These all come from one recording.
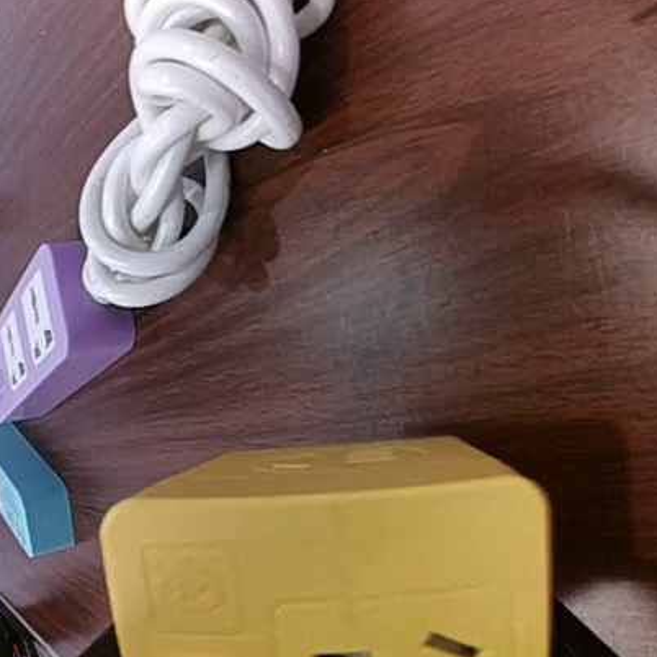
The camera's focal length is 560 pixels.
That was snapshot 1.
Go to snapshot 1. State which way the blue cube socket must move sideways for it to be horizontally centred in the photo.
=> right
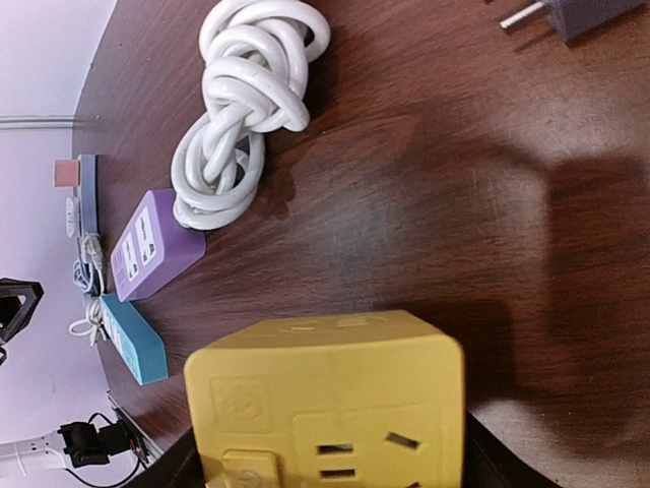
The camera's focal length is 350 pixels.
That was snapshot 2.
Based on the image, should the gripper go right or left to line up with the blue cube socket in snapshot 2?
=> left
